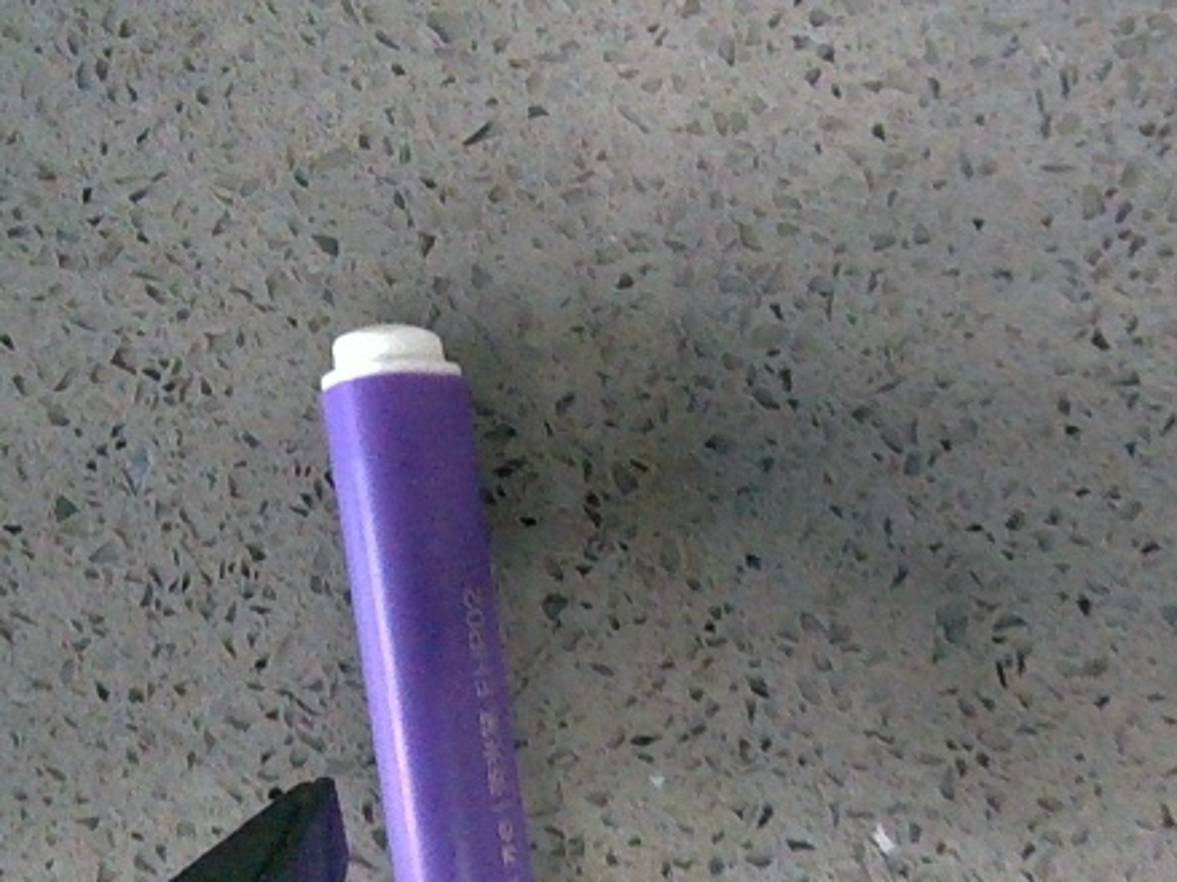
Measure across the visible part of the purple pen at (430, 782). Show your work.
True size ≈ 1.5 cm
Endpoints: (383, 789), (516, 771)
Size in pixels = √((516 - 383)² + (789 - 771)²) = 134 px
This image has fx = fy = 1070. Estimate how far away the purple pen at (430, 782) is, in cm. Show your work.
Distance from the camera = focal length × true size / size in pixels = 1070 × 1.5 / 134 = 12.0 cm
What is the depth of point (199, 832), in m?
0.130
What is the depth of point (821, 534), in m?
0.127
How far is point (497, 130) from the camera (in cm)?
12.5
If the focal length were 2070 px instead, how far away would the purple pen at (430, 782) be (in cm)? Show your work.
Distance from the camera = focal length × true size / size in pixels = 2070 × 1.5 / 134 = 23.2 cm
